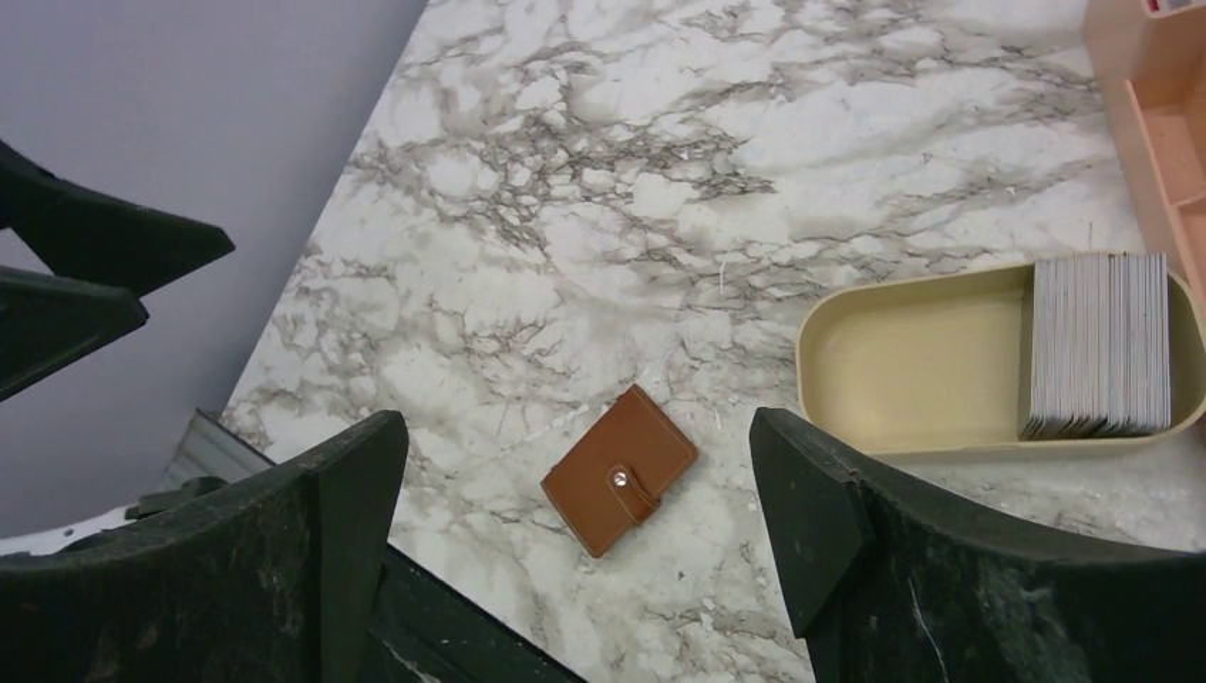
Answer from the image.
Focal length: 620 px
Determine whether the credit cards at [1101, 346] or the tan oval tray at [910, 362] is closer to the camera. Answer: The closer one is the credit cards.
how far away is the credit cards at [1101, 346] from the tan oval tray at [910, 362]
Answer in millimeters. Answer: Best guess: 102 mm.
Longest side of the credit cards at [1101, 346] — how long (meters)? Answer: I'd guess 0.090 m.
